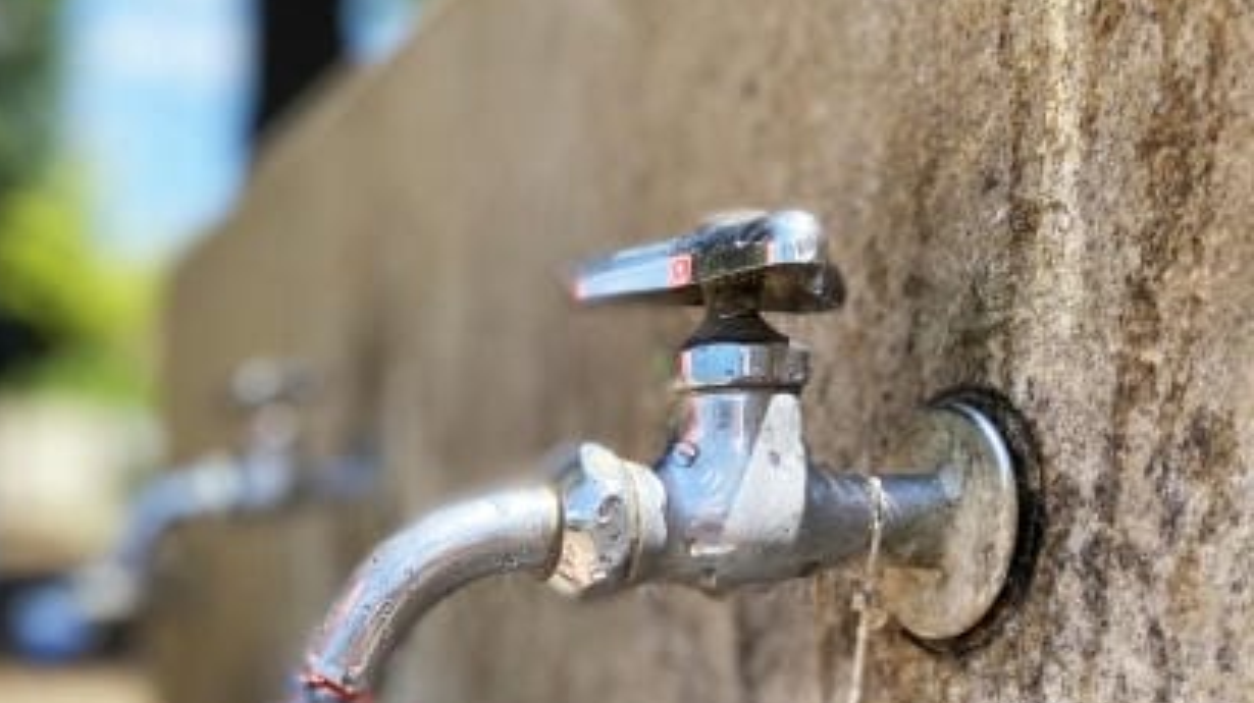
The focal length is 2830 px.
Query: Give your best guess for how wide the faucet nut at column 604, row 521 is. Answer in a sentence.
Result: It's about 2.8cm across.
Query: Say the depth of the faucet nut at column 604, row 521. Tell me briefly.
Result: Maybe 55.7cm.
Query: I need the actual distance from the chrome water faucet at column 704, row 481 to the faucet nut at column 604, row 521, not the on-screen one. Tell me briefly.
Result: Roughly 2.3cm in a straight line.
